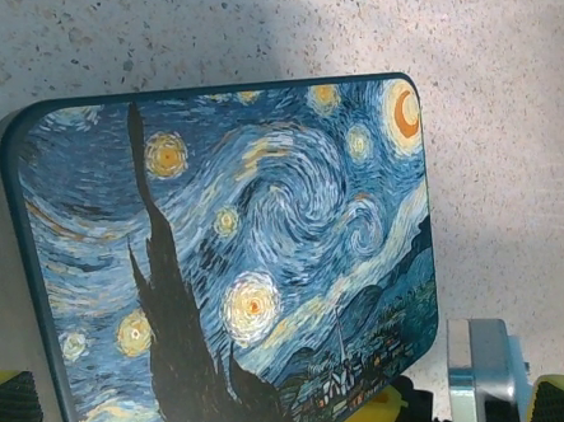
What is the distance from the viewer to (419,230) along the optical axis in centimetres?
22.4

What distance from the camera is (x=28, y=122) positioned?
0.11m

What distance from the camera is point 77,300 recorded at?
0.12 m

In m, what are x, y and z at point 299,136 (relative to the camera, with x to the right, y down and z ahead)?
(0.006, -0.025, 0.167)

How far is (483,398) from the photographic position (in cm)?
17.6

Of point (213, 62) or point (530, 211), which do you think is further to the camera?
point (530, 211)

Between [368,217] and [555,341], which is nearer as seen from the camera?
[368,217]

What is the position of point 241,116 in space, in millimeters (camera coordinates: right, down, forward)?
(-12, -29, 150)

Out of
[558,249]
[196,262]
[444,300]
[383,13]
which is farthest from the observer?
[558,249]

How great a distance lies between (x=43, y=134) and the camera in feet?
0.36

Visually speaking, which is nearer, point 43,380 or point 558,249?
point 43,380

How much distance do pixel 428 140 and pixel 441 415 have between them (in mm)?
220

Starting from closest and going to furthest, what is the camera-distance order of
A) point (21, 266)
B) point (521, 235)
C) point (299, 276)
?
point (21, 266)
point (299, 276)
point (521, 235)

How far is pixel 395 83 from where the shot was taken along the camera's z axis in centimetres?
20.7

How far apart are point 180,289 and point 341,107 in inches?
3.58

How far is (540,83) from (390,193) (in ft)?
1.41

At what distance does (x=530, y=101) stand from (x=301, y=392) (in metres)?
0.47

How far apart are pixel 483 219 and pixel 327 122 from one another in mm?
317

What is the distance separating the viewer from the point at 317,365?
177 mm

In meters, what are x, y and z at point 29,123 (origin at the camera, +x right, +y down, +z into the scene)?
(-0.056, -0.019, 0.109)

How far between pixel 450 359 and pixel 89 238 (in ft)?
0.46

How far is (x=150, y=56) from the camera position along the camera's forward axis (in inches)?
8.30

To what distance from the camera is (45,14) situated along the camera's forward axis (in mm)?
180
